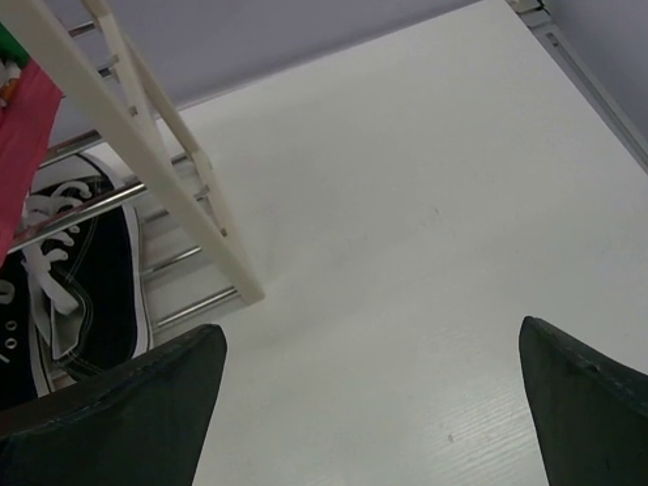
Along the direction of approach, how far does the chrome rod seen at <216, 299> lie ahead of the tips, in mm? 207
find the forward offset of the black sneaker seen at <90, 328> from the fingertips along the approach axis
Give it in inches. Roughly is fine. 5
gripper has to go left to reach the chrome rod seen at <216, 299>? Yes.
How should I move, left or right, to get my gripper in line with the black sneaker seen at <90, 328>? left
